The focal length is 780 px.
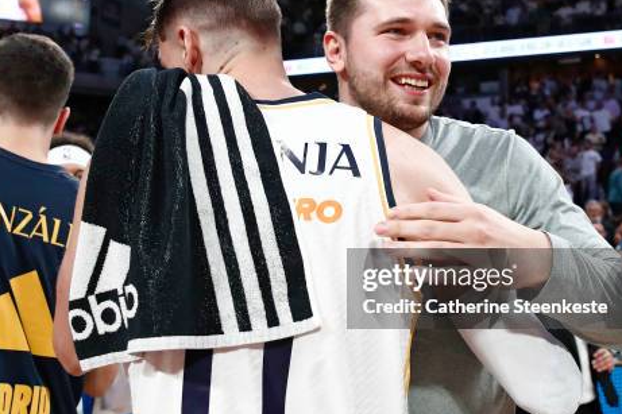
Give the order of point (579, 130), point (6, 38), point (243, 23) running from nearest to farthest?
1. point (243, 23)
2. point (6, 38)
3. point (579, 130)

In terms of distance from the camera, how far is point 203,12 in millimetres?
1481

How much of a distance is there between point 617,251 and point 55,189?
157cm

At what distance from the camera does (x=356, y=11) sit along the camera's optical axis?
6.21 ft

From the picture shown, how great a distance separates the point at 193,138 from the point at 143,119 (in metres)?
0.09

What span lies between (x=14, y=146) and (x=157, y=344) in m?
1.38

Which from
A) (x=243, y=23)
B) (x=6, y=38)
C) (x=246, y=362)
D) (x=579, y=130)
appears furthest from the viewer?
(x=579, y=130)

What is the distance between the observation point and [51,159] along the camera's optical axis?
3733 millimetres

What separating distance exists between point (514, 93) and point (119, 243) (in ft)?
47.2

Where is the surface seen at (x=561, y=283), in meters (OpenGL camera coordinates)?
(0.43, -0.13, -1.35)

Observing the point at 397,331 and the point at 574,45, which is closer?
the point at 397,331

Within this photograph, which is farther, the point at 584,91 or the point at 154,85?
the point at 584,91

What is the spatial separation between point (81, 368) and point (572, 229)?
0.95 metres

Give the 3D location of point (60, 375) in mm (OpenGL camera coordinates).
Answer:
(-734, -494, -2262)

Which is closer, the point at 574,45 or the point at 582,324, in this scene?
the point at 582,324

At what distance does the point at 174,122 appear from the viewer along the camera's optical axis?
1252mm

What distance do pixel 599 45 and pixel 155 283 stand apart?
43.4 ft

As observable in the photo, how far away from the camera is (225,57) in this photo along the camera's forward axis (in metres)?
1.46

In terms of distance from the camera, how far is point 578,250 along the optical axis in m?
1.41

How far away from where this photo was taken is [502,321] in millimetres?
1356

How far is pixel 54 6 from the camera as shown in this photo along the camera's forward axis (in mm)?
20817

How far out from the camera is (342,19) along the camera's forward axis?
6.40ft

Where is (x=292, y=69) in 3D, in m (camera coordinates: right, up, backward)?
(-0.37, 2.68, -15.19)
